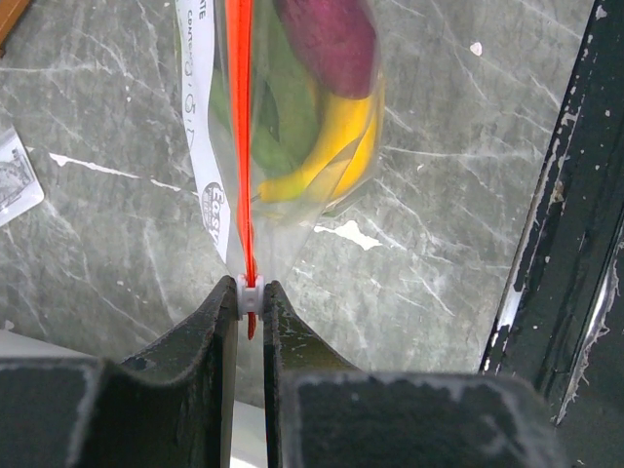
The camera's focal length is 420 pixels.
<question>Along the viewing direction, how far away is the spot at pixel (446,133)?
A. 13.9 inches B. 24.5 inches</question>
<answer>A</answer>
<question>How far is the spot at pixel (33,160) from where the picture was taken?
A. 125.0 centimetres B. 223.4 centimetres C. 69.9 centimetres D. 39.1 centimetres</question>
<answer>D</answer>
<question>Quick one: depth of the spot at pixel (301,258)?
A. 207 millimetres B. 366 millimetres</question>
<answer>B</answer>
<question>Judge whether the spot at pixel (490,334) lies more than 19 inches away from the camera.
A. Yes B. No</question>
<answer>B</answer>
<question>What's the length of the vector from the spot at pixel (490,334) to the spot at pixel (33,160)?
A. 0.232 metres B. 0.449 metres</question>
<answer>B</answer>
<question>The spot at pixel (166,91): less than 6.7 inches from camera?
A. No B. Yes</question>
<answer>A</answer>
